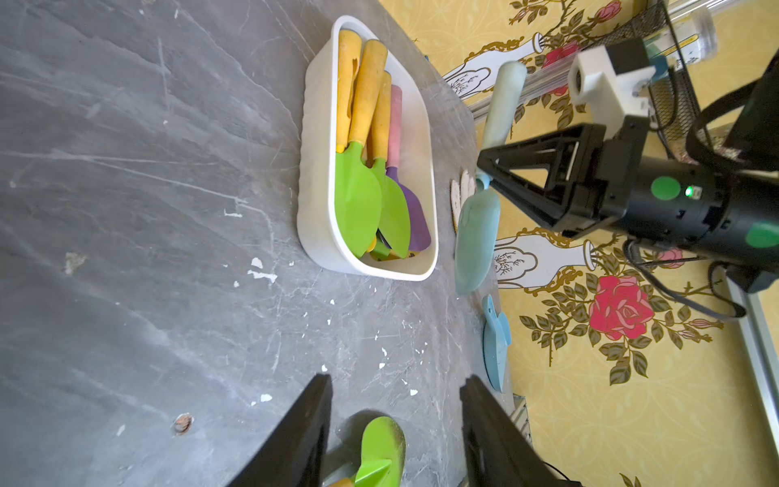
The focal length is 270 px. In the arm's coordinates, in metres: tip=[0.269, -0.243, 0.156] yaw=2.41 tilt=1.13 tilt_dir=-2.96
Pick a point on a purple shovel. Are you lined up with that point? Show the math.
Purple shovel: pixel (414, 220)
Where the gripper would land if it went straight down: (215, 364)
Offset right in the picture ≈ 0.170 m
Offset up in the picture ≈ 0.137 m
Picture right, in the arm's axes = (cos(yaw), sin(yaw)) = (cos(2.41), sin(2.41)) = (-0.744, 0.668)
Picture up, in the arm's axes = (-sin(yaw), cos(yaw)) = (-0.668, -0.744)
Move = offset right * picture right + offset up * picture up = 0.170 * (-0.744, 0.668) + 0.137 * (-0.668, -0.744) = (-0.218, 0.012) m
New position = tip + move = (0.269, -0.243) + (-0.218, 0.012) = (0.051, -0.231) m
Length of the move = sqrt((-0.218)^2 + 0.012^2) = 0.218 m
Lined up (within 0.02 m)? 0.218 >= 0.02, so no
